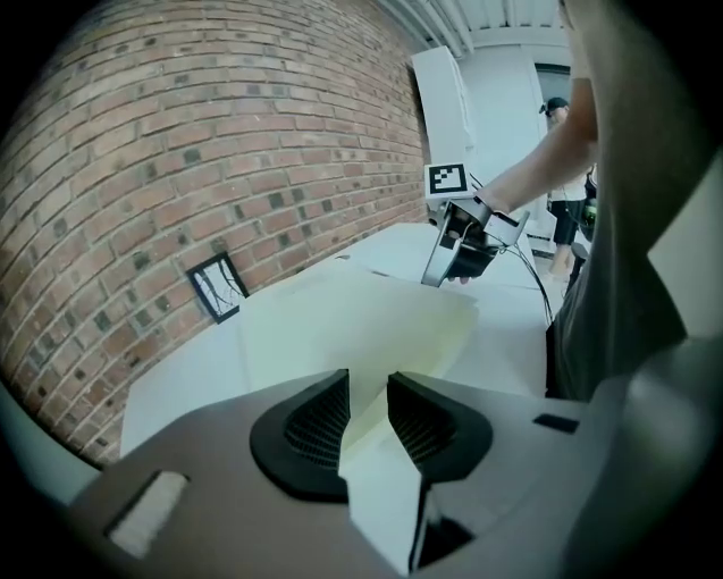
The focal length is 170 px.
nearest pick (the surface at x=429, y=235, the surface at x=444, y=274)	the surface at x=444, y=274
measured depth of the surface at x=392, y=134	72.6 centimetres
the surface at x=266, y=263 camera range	46.2 centimetres
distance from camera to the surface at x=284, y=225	47.5 centimetres
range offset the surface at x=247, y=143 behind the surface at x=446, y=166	12.5 centimetres
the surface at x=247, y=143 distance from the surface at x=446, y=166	49.0 centimetres
